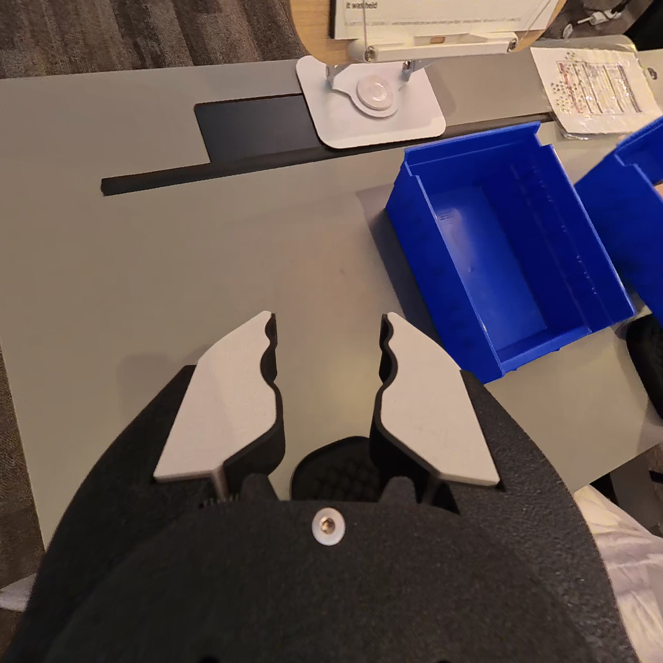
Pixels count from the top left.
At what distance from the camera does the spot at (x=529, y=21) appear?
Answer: 32.9 centimetres
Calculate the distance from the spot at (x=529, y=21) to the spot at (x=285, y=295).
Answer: 43.7 centimetres
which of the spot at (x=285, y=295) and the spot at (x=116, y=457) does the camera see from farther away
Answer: The spot at (x=285, y=295)
